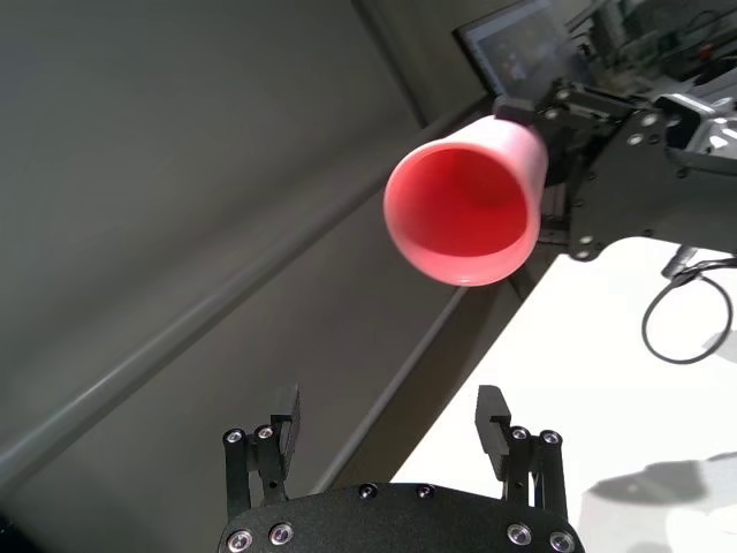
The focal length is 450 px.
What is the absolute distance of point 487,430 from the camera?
0.162m

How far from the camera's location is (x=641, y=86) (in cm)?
147.3

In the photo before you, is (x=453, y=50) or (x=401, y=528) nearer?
(x=401, y=528)

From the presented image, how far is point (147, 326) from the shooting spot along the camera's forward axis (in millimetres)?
787

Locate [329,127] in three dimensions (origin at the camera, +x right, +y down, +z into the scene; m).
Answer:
(-0.090, -0.384, 1.166)

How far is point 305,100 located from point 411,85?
1.484 feet

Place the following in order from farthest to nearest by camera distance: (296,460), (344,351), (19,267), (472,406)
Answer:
1. (344,351)
2. (296,460)
3. (19,267)
4. (472,406)

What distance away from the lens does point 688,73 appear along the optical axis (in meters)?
1.348

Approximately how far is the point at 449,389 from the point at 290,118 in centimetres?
83.0

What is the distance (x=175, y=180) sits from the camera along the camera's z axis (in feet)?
2.850

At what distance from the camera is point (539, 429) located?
432 mm

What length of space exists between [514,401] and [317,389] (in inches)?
22.79

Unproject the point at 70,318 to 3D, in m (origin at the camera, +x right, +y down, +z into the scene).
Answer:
(-0.468, 0.068, 0.711)

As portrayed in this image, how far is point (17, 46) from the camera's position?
73.8 centimetres

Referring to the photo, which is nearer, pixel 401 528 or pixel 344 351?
pixel 401 528

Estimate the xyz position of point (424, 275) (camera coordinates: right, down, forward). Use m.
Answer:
(0.170, 0.000, 1.294)

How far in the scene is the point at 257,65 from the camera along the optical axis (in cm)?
104.5

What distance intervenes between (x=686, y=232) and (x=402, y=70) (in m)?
1.320

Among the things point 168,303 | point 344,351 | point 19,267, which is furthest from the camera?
point 344,351

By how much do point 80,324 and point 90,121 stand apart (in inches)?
14.06

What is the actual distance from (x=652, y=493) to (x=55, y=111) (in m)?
0.954

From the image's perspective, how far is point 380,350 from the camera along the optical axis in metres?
1.131

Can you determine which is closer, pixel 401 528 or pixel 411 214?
pixel 401 528
